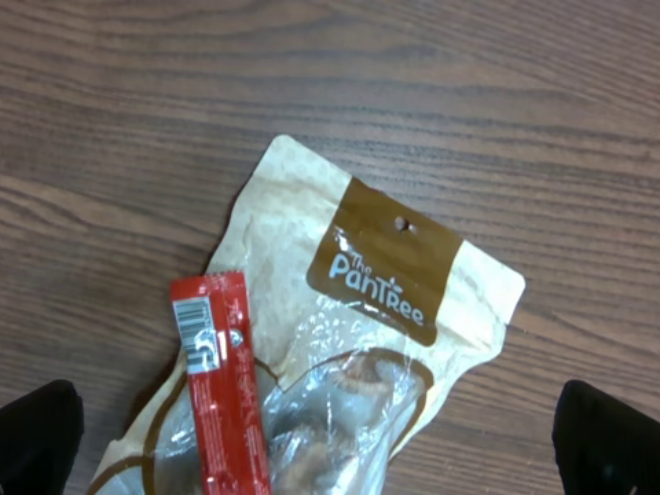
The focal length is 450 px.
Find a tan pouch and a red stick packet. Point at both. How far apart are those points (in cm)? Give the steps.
Tan pouch: at (378, 277), depth ≈ 21.0 cm
Red stick packet: at (220, 400), depth ≈ 19.3 cm
Difference across the image ≈ 8.8 cm
Depth difference = 21.0 - 19.3 = 1.7 cm
Straight-line distance = sqrt(difference across the image^2 + depth difference^2) = sqrt(8.8^2 + 1.7^2) = 9.0 cm
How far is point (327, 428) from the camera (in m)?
0.209
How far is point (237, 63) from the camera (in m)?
0.220
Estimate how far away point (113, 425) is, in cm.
21.7
